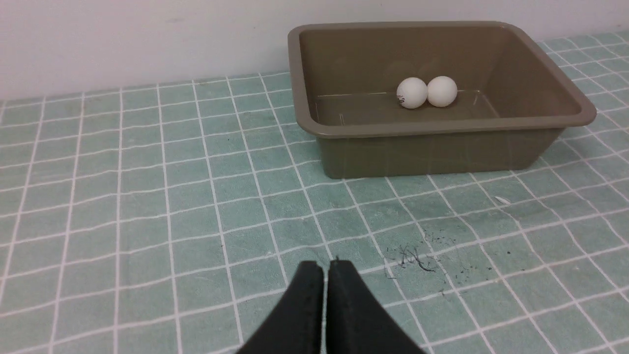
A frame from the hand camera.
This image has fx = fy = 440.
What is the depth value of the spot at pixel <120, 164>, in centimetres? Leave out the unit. 49.8
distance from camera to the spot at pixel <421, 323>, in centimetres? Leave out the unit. 36.8
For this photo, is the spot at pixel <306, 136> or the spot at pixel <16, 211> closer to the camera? spot at pixel <16, 211>
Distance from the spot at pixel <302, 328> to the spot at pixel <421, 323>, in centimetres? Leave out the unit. 31.4
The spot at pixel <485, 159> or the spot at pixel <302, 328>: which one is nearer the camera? spot at pixel <302, 328>
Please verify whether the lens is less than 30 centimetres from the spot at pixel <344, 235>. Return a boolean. false
